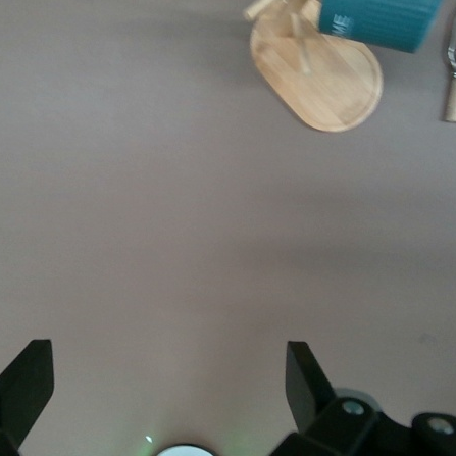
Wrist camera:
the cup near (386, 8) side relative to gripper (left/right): right
